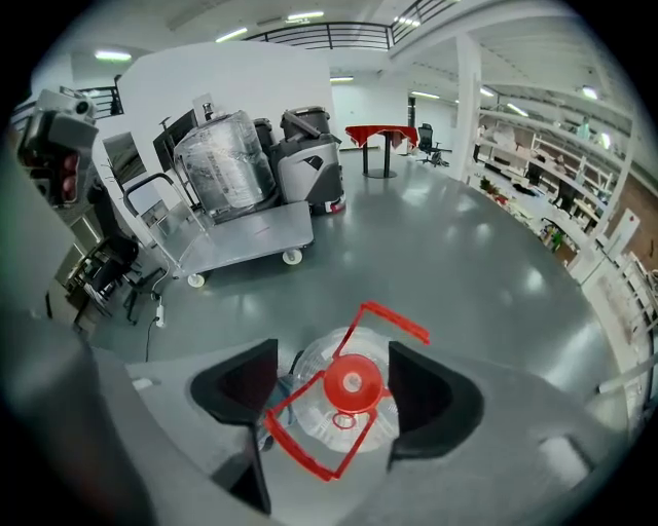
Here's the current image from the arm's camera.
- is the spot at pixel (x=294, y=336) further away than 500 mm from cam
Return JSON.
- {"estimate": true}
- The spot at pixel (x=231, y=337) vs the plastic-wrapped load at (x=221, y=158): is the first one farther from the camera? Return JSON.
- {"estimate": false}
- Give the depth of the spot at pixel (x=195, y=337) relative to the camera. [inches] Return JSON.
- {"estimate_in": 27.7}
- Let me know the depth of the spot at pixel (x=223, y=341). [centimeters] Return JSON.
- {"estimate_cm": 68.5}
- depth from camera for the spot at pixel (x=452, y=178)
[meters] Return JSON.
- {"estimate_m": 2.022}
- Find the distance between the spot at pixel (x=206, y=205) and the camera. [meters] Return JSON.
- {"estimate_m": 1.214}
